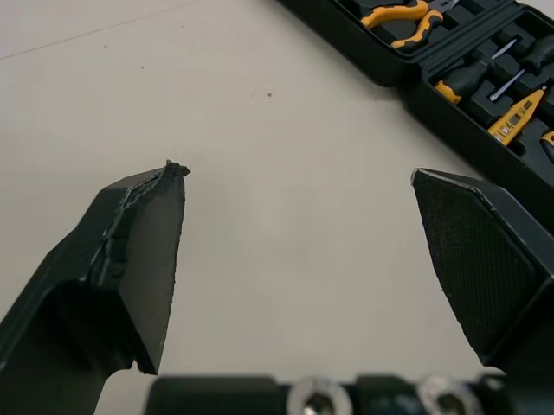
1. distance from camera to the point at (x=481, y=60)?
300 millimeters.
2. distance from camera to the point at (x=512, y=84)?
298 millimeters.
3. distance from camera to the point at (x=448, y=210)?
79 millimeters.
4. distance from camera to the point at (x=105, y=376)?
64 millimeters.
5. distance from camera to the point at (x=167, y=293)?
77 millimeters.
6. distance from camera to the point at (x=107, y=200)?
68 millimeters.
